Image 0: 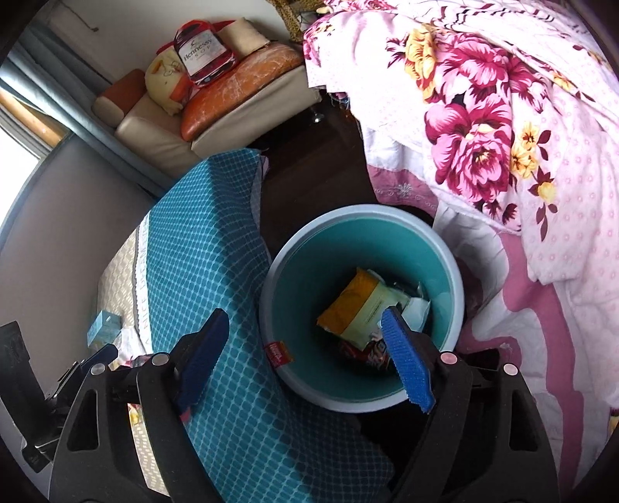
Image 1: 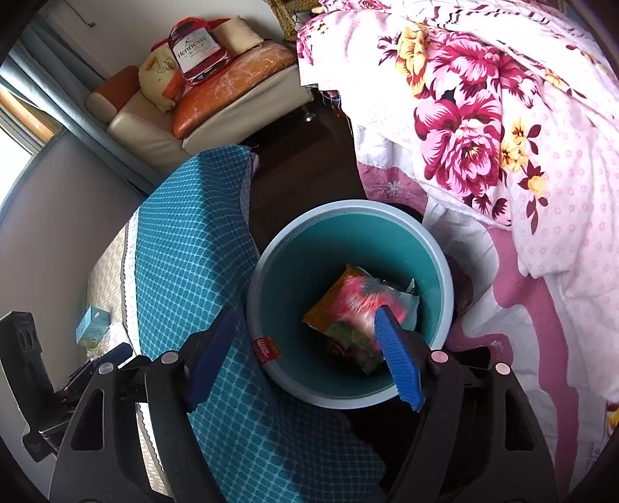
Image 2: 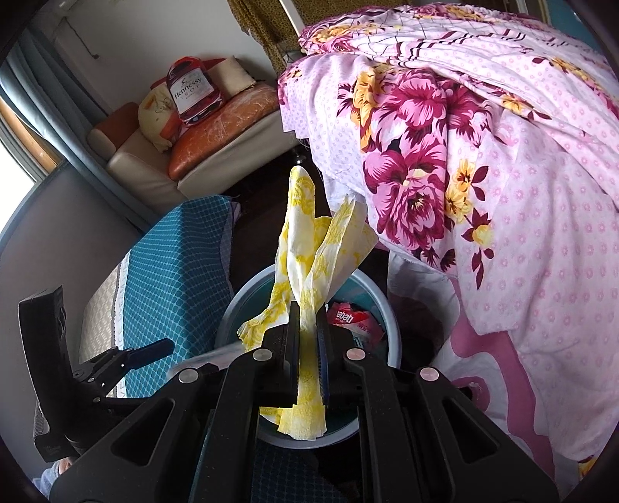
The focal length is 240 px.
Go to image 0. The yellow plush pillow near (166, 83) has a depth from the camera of 90.5 centimeters.
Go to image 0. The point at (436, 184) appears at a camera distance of 23.5 centimeters.
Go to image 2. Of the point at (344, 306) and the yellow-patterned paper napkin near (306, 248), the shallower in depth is the yellow-patterned paper napkin near (306, 248).
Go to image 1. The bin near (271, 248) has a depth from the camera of 30.7 centimeters.
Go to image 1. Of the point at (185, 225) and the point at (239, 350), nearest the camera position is the point at (239, 350).
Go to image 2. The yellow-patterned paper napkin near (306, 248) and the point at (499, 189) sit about 14.2 centimeters from each other.
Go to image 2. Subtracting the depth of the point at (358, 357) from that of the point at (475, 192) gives 6.9 centimeters.
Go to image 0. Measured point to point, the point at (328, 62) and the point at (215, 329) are 53.9 centimeters apart.
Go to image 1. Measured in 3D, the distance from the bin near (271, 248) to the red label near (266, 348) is 12.7 centimeters.
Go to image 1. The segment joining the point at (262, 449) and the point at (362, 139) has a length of 47.3 centimeters.
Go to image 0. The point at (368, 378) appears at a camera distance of 30.8 centimeters.
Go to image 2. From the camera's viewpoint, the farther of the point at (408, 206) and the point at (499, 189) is the point at (408, 206).
